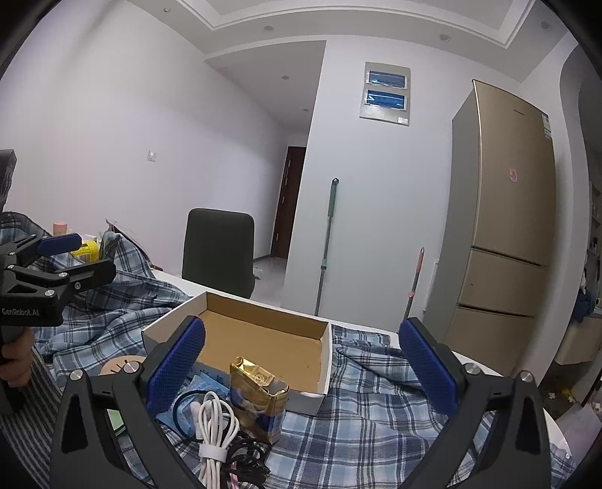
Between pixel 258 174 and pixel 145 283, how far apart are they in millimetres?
3336

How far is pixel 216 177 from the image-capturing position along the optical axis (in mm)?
2484

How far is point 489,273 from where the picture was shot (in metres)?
0.73

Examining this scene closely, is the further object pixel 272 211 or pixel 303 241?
pixel 272 211

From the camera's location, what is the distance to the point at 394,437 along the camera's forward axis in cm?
17.1

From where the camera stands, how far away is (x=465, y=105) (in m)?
0.81

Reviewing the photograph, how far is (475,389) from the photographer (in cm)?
5.2

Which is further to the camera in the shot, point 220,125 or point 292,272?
point 220,125

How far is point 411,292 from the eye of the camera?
970mm

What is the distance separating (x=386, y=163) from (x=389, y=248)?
0.53m

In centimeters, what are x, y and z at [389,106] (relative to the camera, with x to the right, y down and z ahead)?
(58.6, -95.0, 121.6)

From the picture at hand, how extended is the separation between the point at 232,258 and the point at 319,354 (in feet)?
2.96

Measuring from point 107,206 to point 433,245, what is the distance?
2254 millimetres

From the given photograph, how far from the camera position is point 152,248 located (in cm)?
179.6

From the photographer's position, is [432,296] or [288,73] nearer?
[432,296]

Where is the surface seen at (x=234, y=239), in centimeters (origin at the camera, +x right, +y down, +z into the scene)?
(-32.8, -6.1, 112.9)

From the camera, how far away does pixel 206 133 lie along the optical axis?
6.843ft

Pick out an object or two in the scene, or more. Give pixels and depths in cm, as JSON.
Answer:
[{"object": "gold packet", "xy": [258, 399], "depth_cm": 15.8}]
